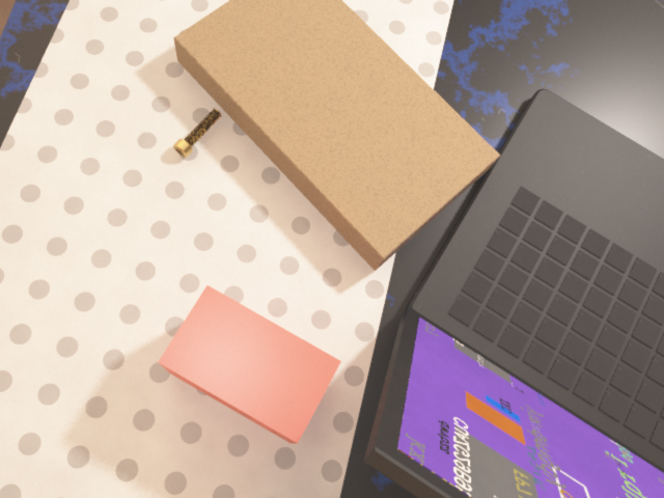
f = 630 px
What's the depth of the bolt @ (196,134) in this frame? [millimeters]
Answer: 439 mm.
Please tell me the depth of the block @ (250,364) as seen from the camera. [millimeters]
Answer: 350 mm.
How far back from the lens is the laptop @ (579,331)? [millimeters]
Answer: 429 mm.
